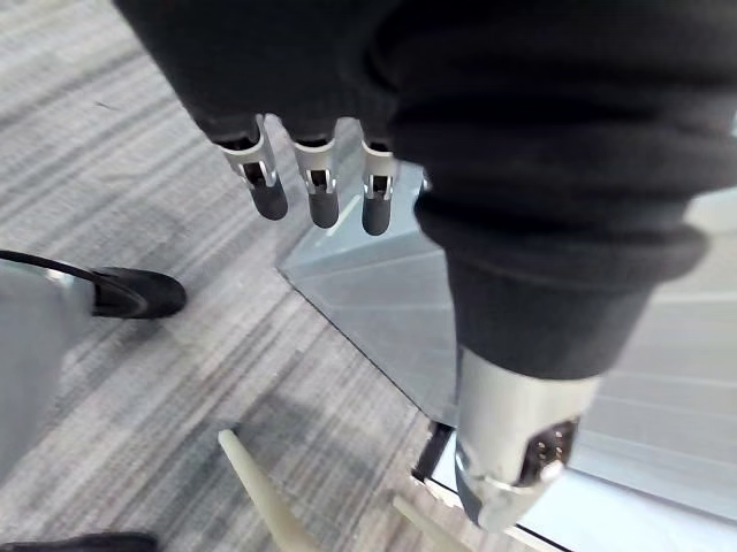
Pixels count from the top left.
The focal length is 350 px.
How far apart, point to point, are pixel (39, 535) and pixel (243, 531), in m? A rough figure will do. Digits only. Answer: 0.26
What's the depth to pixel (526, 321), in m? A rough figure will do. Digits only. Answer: 0.06
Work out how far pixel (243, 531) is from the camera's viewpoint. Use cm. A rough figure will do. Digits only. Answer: 56
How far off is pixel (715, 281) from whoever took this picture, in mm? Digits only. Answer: 173
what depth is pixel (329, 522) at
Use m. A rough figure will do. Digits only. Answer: 0.64
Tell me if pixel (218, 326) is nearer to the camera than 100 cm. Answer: yes
